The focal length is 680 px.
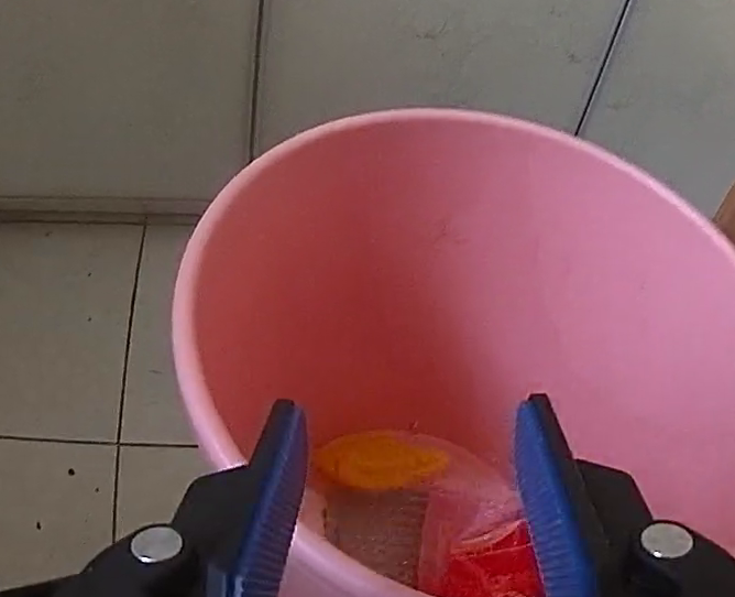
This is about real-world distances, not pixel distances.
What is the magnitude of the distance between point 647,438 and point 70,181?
2.362ft

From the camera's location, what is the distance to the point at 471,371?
1.240 feet

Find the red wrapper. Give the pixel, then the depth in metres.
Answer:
(493, 574), 0.325 metres

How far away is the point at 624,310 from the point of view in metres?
0.303

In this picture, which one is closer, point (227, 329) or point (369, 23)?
point (227, 329)

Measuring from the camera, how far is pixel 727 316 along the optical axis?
251 millimetres

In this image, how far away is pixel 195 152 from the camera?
0.766 meters

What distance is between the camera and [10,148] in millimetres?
722

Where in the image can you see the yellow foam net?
[380,458]

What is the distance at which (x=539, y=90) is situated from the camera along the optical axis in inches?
29.52

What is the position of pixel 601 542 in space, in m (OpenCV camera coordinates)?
(0.030, 0.033, 0.082)

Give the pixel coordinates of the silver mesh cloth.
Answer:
(372, 530)

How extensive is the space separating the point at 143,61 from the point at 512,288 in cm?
51.2

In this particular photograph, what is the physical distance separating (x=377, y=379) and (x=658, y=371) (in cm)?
15.8

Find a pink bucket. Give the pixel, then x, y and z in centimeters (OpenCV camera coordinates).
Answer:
[421,205], at (2.5, -4.3, 31.1)

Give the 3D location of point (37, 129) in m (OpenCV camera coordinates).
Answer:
(-0.387, -0.189, 0.707)

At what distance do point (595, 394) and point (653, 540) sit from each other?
0.868 feet

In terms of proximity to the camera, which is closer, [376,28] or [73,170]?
[376,28]

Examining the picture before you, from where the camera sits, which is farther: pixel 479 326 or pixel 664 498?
pixel 479 326

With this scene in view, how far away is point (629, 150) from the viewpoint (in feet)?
2.731

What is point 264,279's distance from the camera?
0.860 feet
